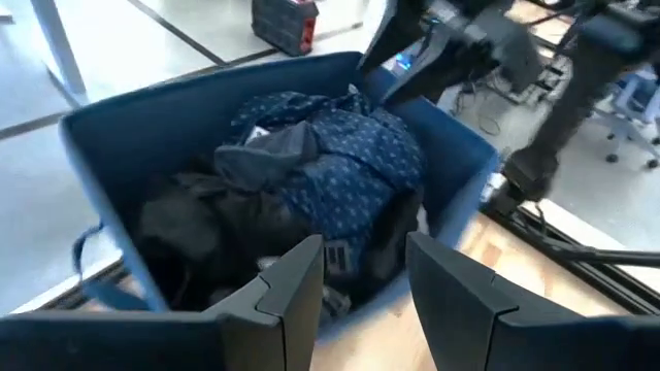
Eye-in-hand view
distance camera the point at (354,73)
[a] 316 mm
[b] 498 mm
b
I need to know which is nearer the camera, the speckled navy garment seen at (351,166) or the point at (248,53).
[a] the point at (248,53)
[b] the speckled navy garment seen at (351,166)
b
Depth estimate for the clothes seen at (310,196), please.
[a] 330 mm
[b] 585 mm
a
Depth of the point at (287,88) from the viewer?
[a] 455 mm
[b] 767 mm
a
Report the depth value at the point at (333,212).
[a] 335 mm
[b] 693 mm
a
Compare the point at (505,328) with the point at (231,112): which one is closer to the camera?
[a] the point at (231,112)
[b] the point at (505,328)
b
